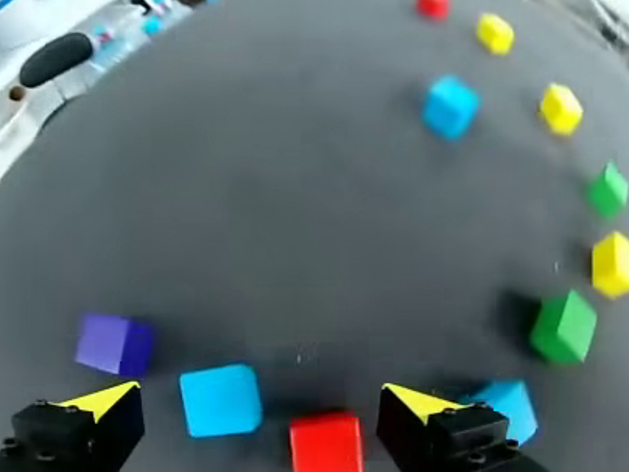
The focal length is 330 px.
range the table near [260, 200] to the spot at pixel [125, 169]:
11.1 centimetres
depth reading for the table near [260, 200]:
19.9 centimetres
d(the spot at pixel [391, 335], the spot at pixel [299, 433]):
7.2 centimetres
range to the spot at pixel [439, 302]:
17.2 centimetres
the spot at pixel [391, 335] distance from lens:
16.4 centimetres
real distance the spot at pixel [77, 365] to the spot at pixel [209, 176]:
15.1 centimetres
